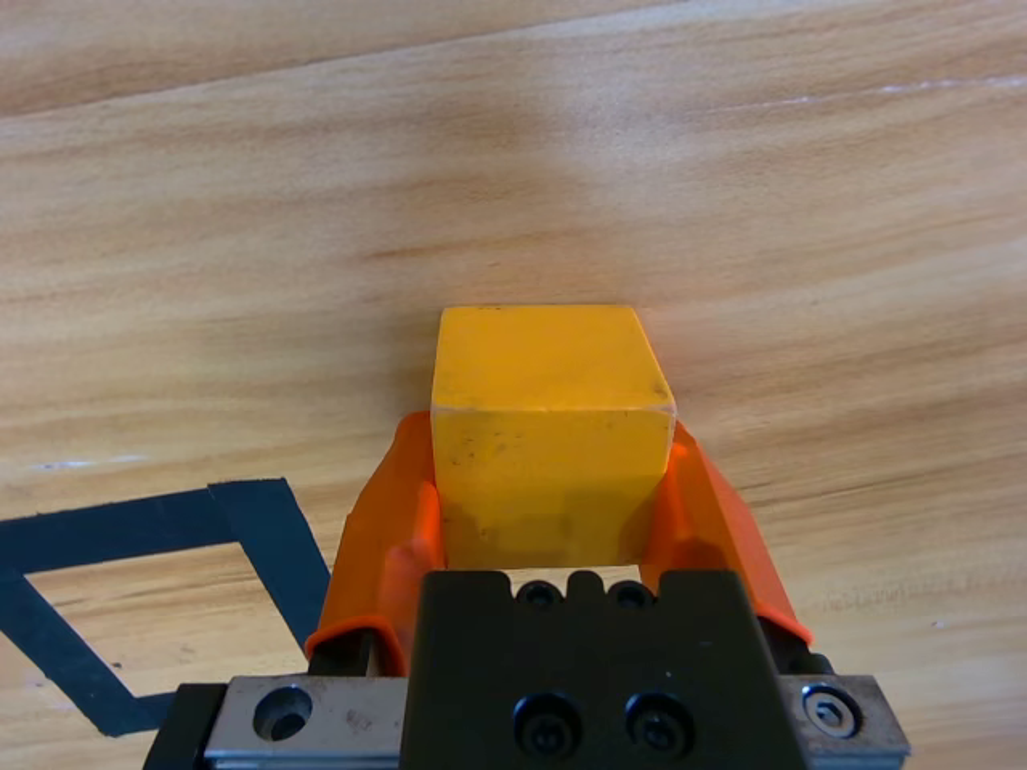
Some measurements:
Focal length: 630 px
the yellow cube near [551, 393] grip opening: 4.2 cm.
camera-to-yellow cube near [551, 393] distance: 10.9 cm.
